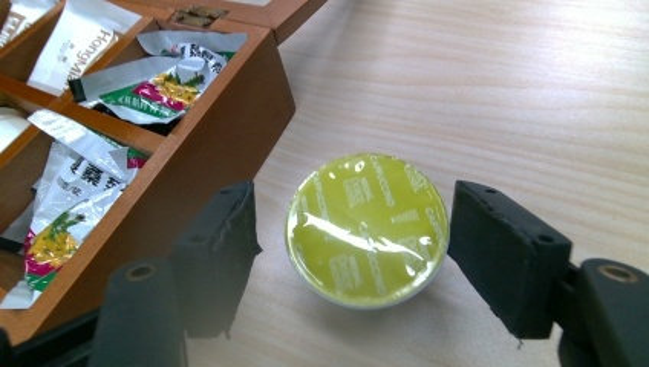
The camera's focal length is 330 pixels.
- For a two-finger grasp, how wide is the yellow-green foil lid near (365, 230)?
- about 44 millimetres
